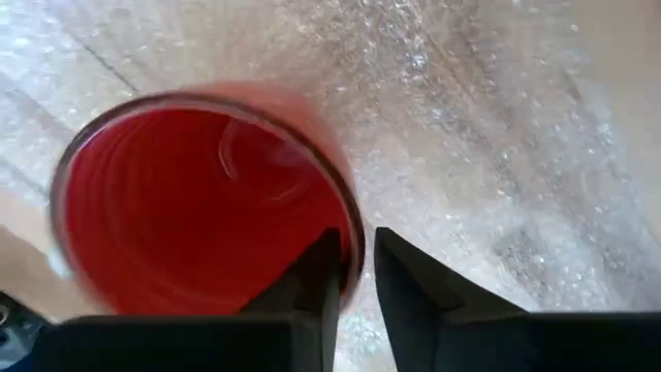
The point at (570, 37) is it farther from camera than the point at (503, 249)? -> no
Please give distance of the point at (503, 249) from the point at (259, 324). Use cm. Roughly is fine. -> 22
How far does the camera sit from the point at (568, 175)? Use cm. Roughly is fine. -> 20
